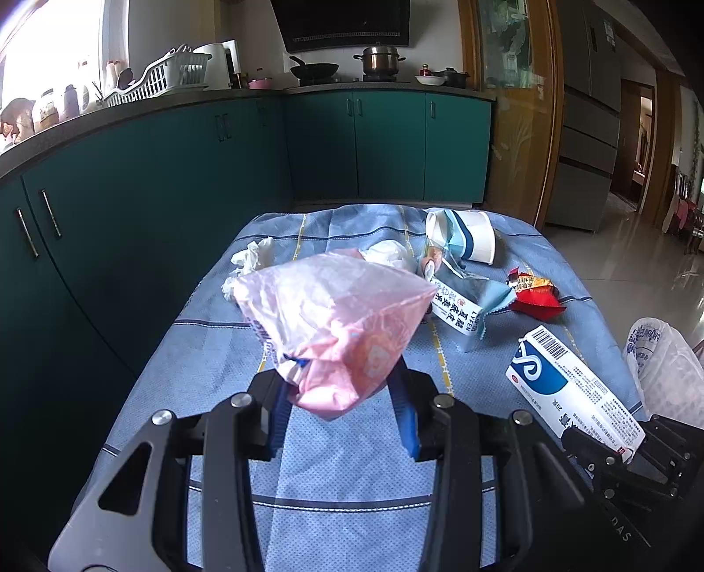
**Question:** Of the spot at pixel (303, 334) and the spot at pixel (454, 371), is the latter farther from the camera?
**Answer:** Yes

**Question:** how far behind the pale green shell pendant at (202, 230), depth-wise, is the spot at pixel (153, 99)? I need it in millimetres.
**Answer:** Pale green shell pendant not found

**Question:** At which pixel can you see a crumpled pink plastic wrapper, and how far away, in millimetres?
**Answer:** (334, 316), 78 millimetres

**Question:** If you measured straight from the spot at pixel (413, 154) to the spot at pixel (363, 166) with a ruler, what would you get? I need it in millimetres.
**Answer:** 322 millimetres

